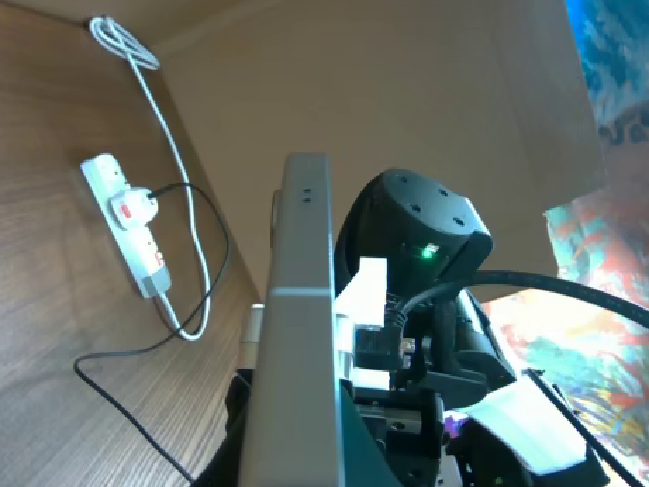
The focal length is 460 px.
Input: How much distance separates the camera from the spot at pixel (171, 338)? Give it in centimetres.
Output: 65.2
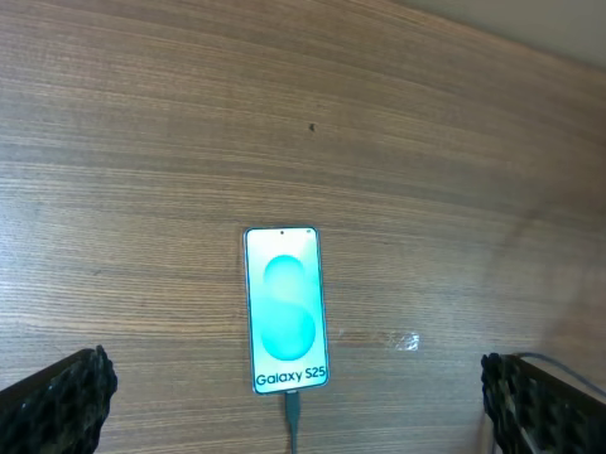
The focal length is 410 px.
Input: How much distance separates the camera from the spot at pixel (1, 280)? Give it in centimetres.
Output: 30.8
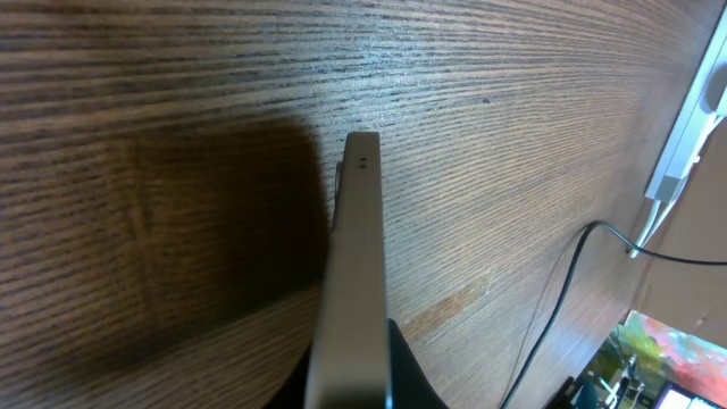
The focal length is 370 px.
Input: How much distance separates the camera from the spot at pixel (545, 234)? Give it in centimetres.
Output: 23.4
